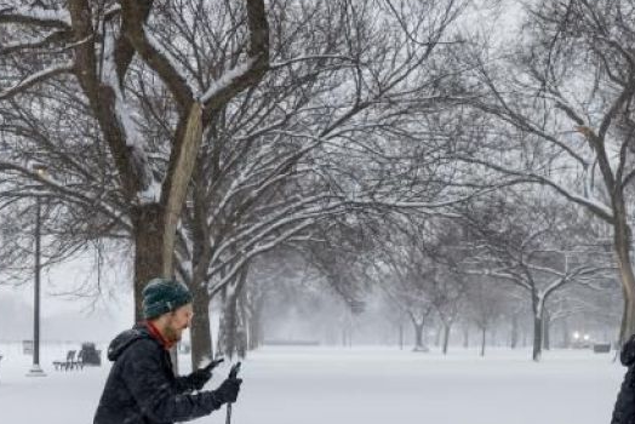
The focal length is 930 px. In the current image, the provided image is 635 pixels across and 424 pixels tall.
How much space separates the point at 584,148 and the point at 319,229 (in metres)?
11.7

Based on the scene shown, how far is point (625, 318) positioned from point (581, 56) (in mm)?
7732

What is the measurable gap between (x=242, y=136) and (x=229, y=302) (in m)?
11.8

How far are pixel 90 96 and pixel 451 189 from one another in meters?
11.4

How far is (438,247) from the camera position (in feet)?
68.8

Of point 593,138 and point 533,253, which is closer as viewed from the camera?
point 593,138

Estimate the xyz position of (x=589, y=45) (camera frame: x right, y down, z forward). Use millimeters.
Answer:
(4940, -3007, 16925)

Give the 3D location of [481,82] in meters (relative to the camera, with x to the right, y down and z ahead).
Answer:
(4.44, -3.45, 25.25)

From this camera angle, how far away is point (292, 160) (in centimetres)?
1930

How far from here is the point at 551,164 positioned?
30.5 meters

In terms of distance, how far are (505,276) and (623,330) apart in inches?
367

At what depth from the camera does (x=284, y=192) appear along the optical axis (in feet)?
79.1

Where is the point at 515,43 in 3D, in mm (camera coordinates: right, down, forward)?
(5497, -4643, 25967)

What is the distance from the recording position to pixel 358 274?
24395 mm

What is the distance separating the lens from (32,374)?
102 feet

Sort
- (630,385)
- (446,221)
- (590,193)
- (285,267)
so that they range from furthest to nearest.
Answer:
(285,267) > (590,193) > (446,221) > (630,385)

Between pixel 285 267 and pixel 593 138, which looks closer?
pixel 593 138

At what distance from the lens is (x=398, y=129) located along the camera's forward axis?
1930 centimetres

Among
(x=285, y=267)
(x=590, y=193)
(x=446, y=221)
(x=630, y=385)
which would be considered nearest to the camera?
(x=630, y=385)

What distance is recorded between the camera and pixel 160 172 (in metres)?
18.7

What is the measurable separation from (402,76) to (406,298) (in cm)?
2661

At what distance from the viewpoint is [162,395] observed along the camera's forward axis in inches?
172

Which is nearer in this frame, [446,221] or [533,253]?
[446,221]
